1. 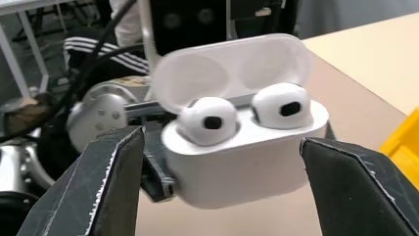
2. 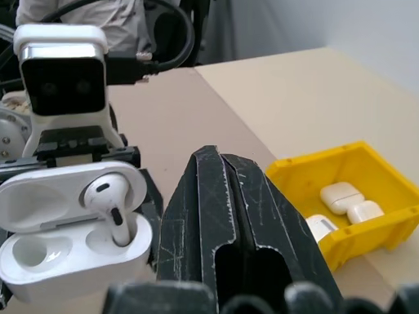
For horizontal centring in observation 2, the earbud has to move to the right.
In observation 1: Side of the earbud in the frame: right.
